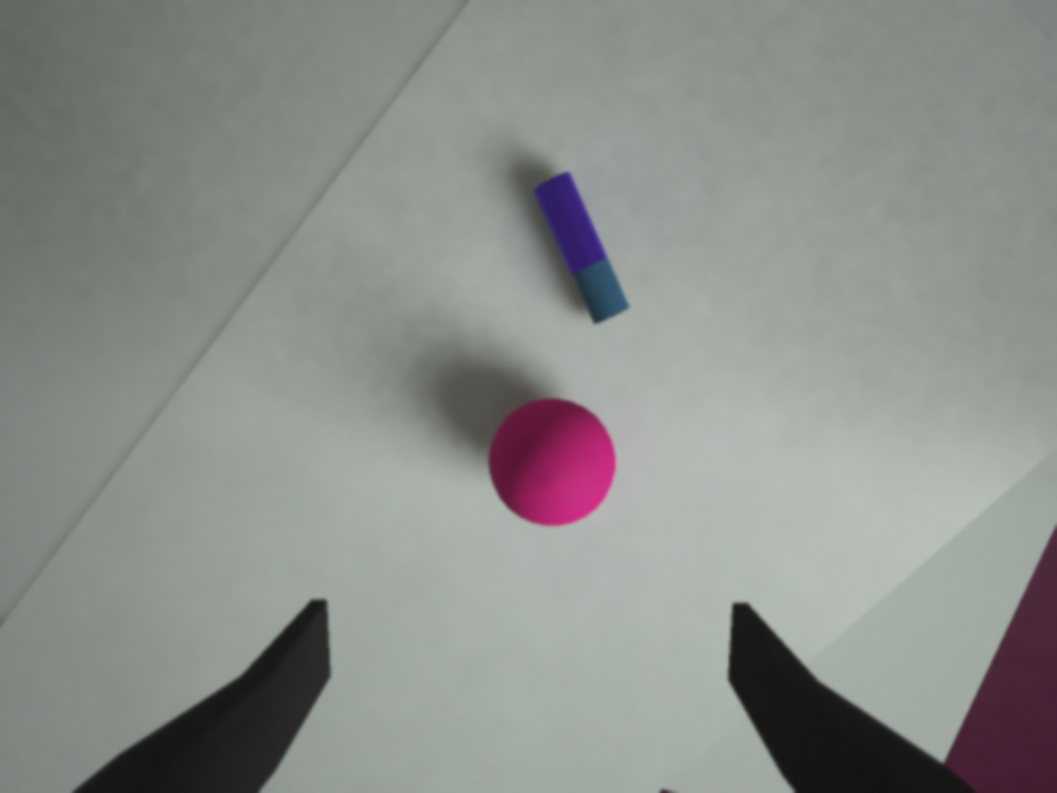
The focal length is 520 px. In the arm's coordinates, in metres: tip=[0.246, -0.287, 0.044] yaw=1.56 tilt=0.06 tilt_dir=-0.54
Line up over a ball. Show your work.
Ball: pixel (552, 461)
Spot straight below the gripper: (537, 500)
Gap right in the image ≈ 0.007 m
Gap up in the image ≈ 0.016 m
Image right, in the arm's axes = (cos(yaw), sin(yaw)) = (cos(1.56), sin(1.56)) = (0.011, 1.000)
Image up, in the arm's axes = (-sin(yaw), cos(yaw)) = (-1.000, 0.011)
Move = gap right · image right + gap up · image up = 0.007 · (0.011, 1.000) + 0.016 · (-1.000, 0.011) = (-0.016, 0.007) m
Target = tip + move = (0.246, -0.287) + (-0.016, 0.007) = (0.230, -0.280) m
Length of the move = √((-0.016)² + 0.007²) = 0.017 m
Lined up before the move (within 0.02 m)? 0.017 < 0.02, so yes
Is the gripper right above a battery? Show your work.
Battery: pixel (580, 246)
Spot straight below the gripper: (537, 500)
Gap right in the image ≈ 0.018 m
Gap up in the image ≈ 0.101 m
Image right, in the arm's axes = (cos(yaw), sin(yaw)) = (cos(1.56), sin(1.56)) = (0.011, 1.000)
Image up, in the arm's axes = (-sin(yaw), cos(yaw)) = (-1.000, 0.011)
Move = gap right · image right + gap up · image up = 0.018 · (0.011, 1.000) + 0.101 · (-1.000, 0.011) = (-0.101, 0.019) m
Target = tip + move = (0.246, -0.287) + (-0.101, 0.019) = (0.145, -0.268) m
Length of the move = √((-0.101)² + 0.019²) = 0.103 m
Lined up (within 0.02 m)? 0.103 ≥ 0.02, so no
